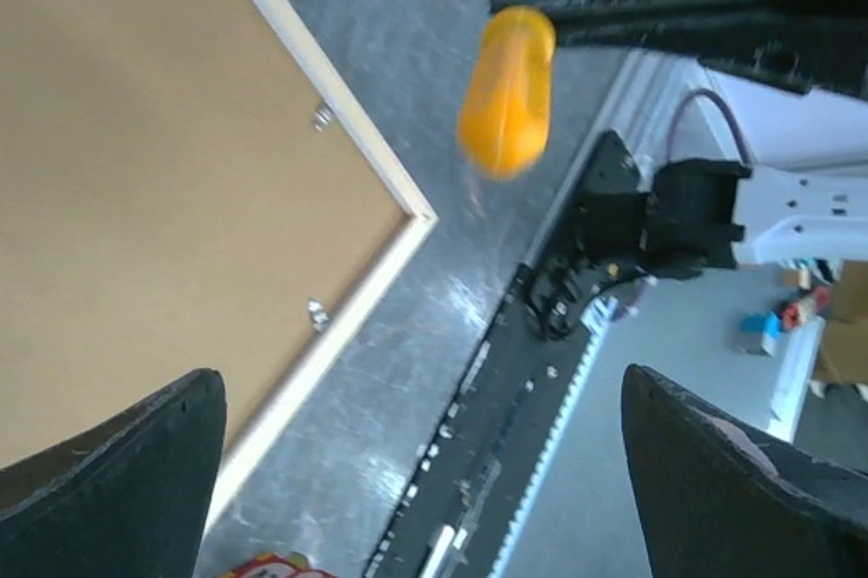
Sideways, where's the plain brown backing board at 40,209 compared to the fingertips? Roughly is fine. left by 18 cm
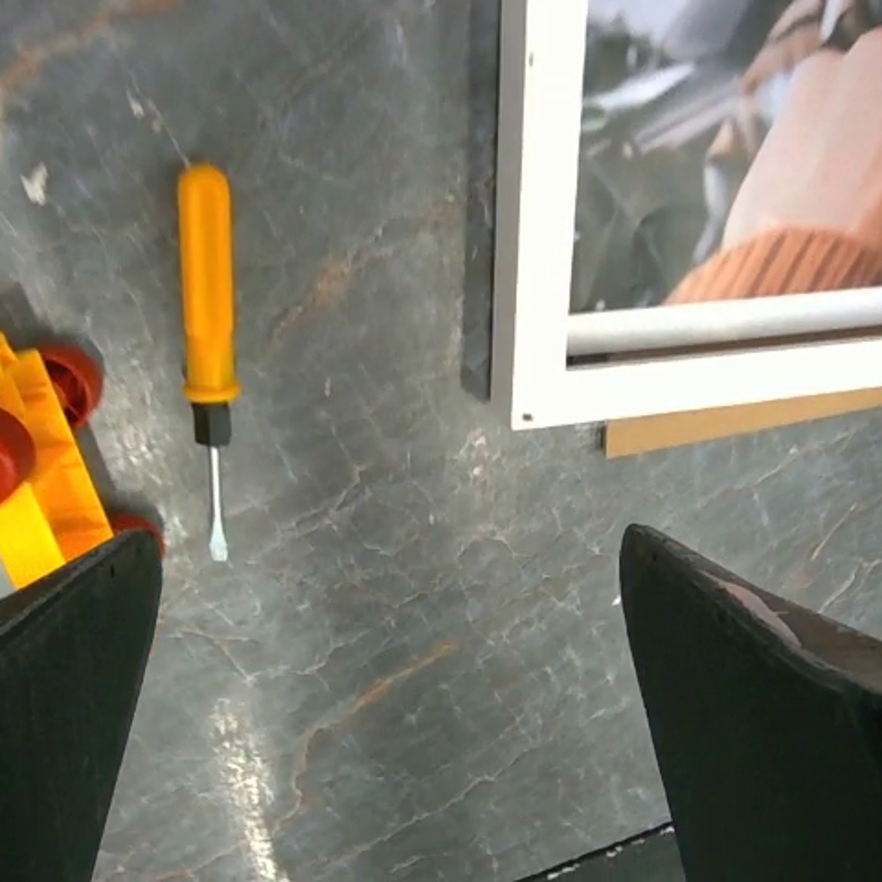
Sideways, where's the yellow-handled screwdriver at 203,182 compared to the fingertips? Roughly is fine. left by 6 cm
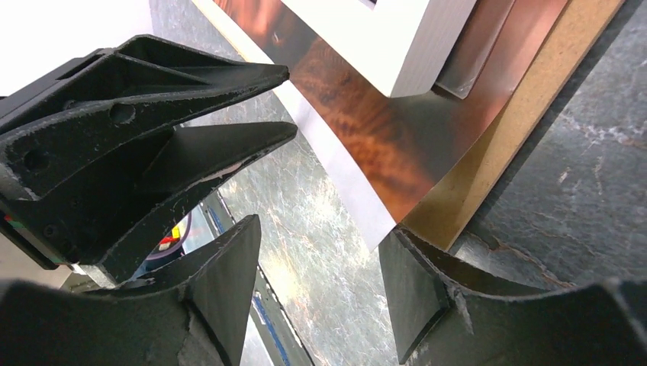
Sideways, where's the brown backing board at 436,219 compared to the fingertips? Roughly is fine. right by 5 cm
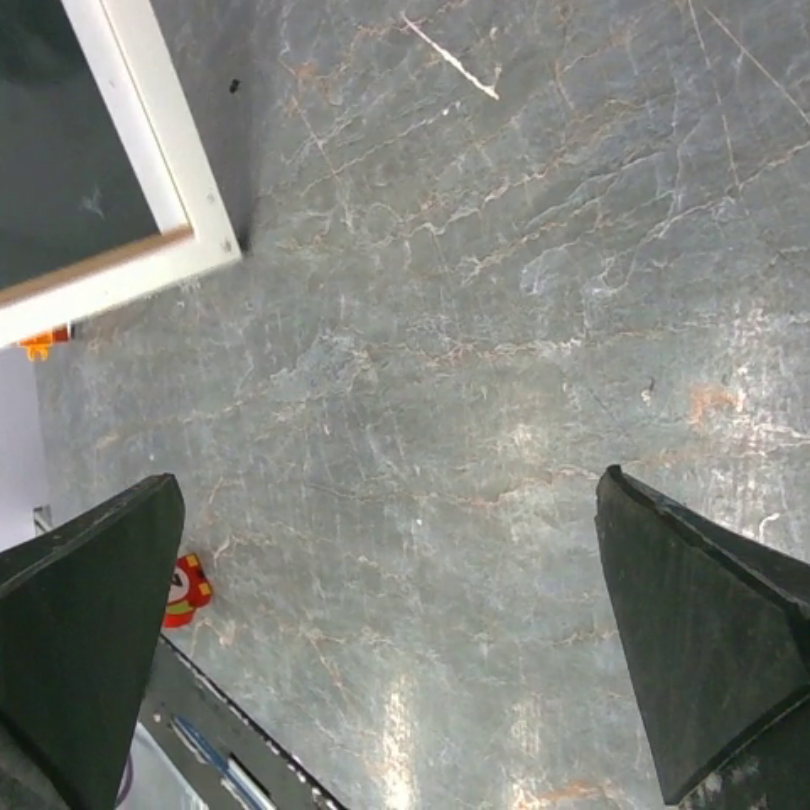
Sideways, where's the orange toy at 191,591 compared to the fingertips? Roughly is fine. left by 14 cm
